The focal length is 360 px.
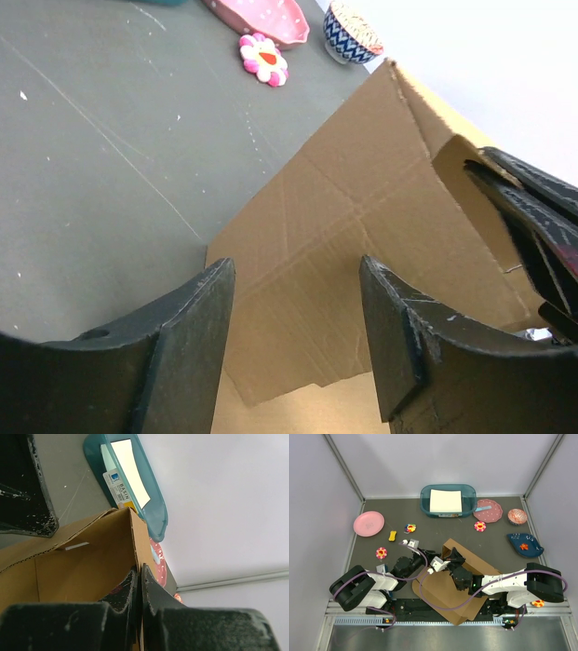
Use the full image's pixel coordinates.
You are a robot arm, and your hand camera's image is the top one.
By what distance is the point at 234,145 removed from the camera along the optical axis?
350 millimetres

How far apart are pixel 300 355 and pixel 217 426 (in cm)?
7.3

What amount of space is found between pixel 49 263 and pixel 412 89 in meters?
0.209

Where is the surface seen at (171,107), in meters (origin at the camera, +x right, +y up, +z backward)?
(-0.105, 0.098, -0.325)

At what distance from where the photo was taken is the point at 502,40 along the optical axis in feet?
1.928

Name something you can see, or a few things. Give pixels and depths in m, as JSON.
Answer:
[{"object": "cardboard", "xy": [363, 220], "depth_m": 0.146}]

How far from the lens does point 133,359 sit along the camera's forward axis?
0.061 meters

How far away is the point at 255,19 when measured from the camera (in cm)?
49.1

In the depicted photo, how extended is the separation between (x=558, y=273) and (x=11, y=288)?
0.262 metres

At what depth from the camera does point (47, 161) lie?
0.233 metres

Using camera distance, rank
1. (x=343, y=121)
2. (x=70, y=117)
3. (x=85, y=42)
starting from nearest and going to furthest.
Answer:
(x=343, y=121) → (x=70, y=117) → (x=85, y=42)

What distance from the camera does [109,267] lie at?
0.734 feet

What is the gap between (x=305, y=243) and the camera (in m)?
0.167

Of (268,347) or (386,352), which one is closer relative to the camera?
(386,352)

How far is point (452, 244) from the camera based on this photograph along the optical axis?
0.130 meters

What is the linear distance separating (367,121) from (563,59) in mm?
580

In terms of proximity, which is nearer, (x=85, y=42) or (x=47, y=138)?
(x=47, y=138)

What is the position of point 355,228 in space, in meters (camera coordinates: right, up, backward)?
(0.027, -0.005, -0.149)
